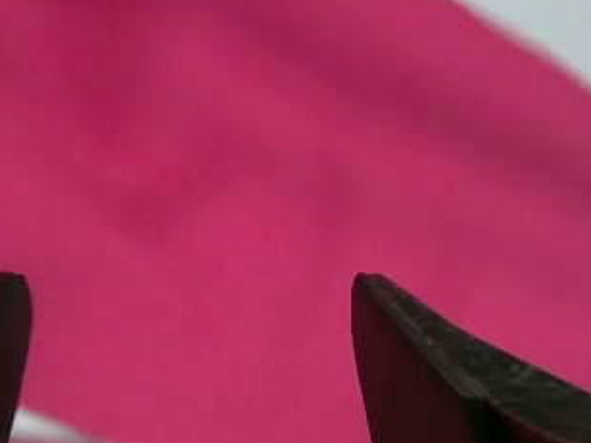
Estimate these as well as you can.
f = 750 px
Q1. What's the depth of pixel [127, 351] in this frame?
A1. Depth: 28.6 cm.

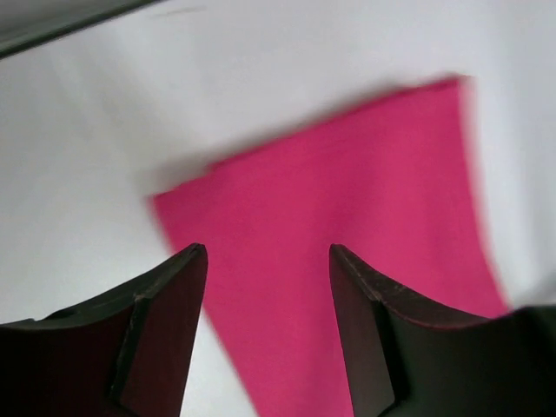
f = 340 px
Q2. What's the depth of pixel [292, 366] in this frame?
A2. Depth: 27.3 cm.

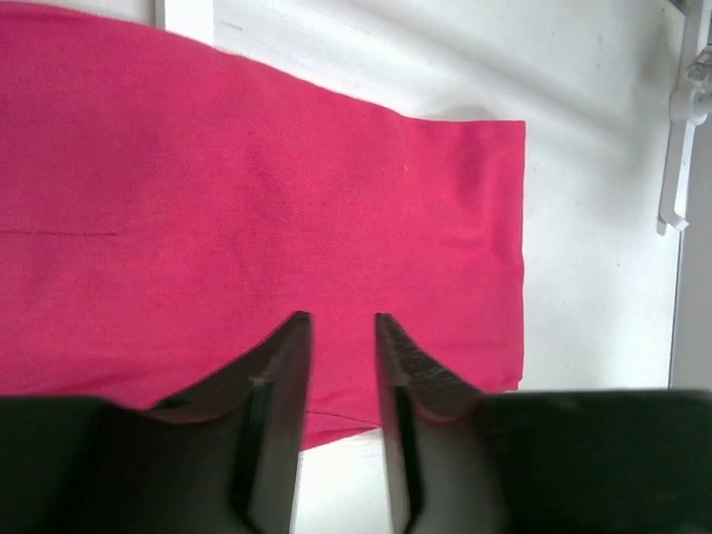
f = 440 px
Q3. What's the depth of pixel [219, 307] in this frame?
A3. Depth: 27.1 cm.

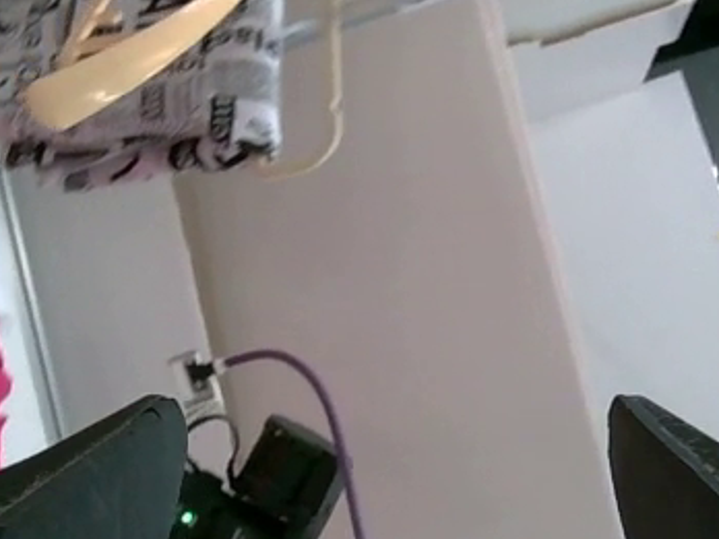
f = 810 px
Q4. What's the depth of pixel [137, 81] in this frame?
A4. Depth: 41.5 cm.

